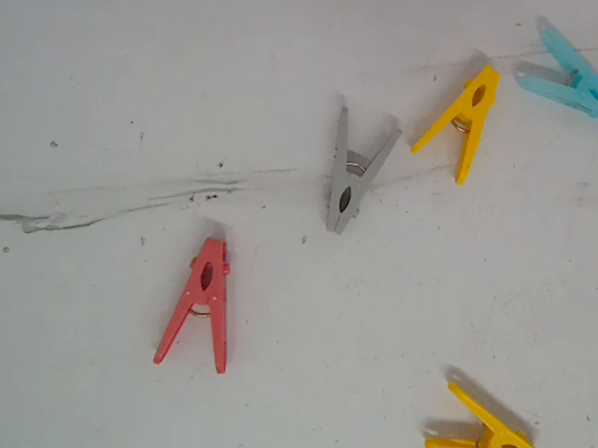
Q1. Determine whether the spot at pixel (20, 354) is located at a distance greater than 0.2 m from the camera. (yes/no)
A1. Yes.

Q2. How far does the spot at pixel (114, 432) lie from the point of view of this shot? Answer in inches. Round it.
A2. Estimated at 11 in.

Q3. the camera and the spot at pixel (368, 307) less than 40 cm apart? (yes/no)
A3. Yes.

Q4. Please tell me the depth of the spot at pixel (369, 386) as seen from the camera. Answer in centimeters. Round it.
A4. Roughly 28 cm from the viewpoint.

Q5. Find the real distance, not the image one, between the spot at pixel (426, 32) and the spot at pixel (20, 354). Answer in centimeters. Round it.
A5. Roughly 23 cm in a straight line.

